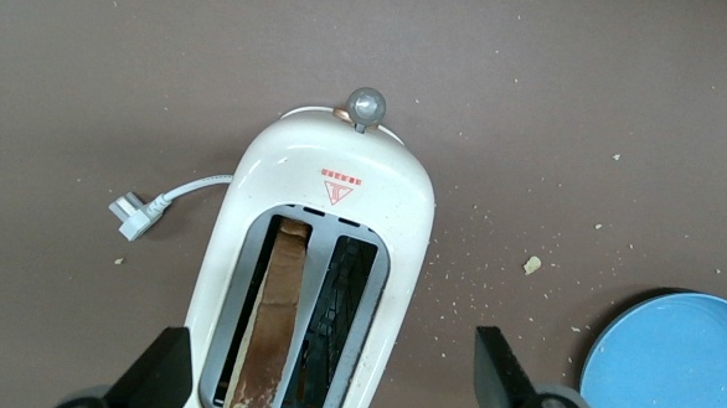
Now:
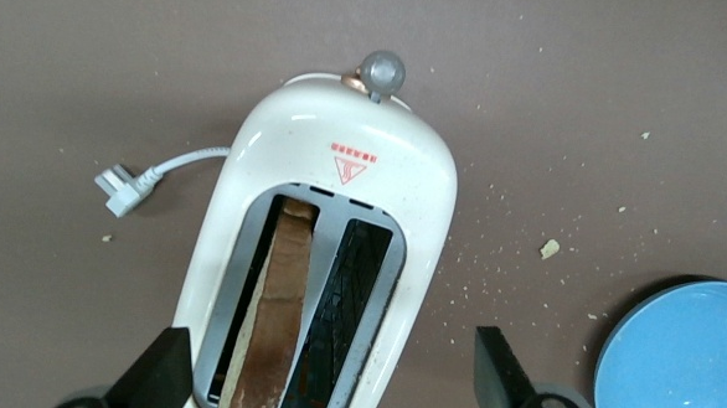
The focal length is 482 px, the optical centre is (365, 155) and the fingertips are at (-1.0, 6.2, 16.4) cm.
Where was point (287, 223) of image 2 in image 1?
[283, 240]
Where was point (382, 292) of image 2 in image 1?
[370, 301]
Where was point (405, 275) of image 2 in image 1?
[389, 286]
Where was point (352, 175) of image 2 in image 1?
[340, 196]
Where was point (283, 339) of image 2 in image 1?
[279, 338]
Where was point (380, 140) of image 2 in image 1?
[364, 166]
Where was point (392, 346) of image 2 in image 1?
[380, 351]
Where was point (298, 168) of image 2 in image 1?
[293, 191]
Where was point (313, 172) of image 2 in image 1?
[306, 195]
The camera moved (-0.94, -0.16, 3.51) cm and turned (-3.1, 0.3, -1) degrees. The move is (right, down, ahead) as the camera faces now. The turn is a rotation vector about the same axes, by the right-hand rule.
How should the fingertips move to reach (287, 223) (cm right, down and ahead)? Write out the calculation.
Same point in image 1: (283, 240)
Lens distortion: small, but the point shifts too little to triangulate reliably
Estimated depth ≈ 25.0 cm
Right of the camera = (x − centre x) × depth / focal length = (287 − 365) × 25.0 / 482 = -4.0 cm
Down from the camera = (y − centre y) × depth / focal length = (223 − 155) × 25.0 / 482 = 3.5 cm
From the fingertips = (right, down, depth) − fingertips = (-4.0, 3.5, 25.0) − (-1.0, 6.2, 16.4) = (-3.0, -2.7, 8.6) cm
Between the fingers? no
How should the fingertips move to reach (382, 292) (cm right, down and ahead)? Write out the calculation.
Same point in image 1: (370, 301)
Lens distortion: small
Corrected for the turn = (370, 301) rotated by (3.1, -0.3, 1) degrees = (365, 273)
Disparity in y = 273 − 292 = -19 px
Pixels from centre = 273 − 155 = 118 px
Depth = (focal length × move down − pixels from centre × move ahead) / disparity = (482 × (-0.16) − 118 × 3.51) / (-19) = (-77.12 − 414.18) / (-19) = -491.3 / (-19) = 25.9 cm
Right of the camera = (x − centre x) × depth / focal length = (382 − 365) × 25.9 / 482 = 0.9 cm
Down from the camera = (y − centre y) × depth / focal length = (292 − 155) × 25.9 / 482 = 7.4 cm
From the fingertips = (right, down, depth) − fingertips = (0.9, 7.4, 25.9) − (-1.0, 6.2, 16.4) = (1.9, 1.2, 9.5) cm
Between the fingers? no
